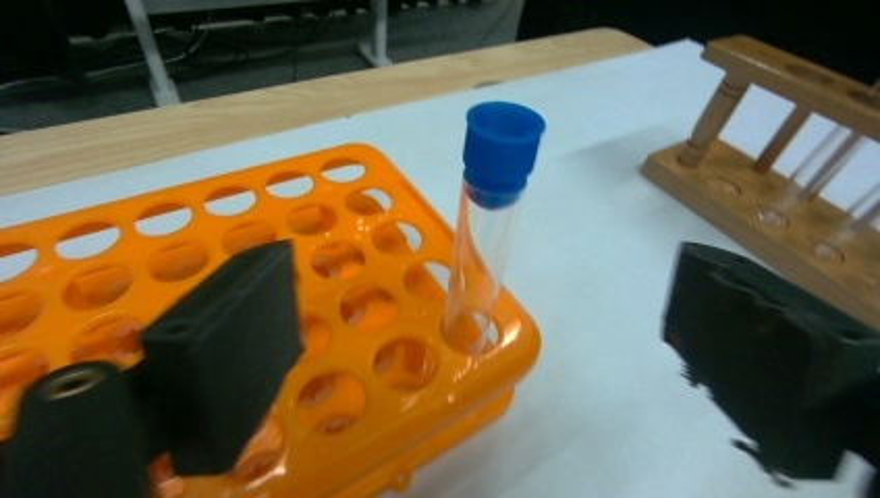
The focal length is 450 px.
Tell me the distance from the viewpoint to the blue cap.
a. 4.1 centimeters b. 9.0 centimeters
b
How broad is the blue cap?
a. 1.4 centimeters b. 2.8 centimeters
a
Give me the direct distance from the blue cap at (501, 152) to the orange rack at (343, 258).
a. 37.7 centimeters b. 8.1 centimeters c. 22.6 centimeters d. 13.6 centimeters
b
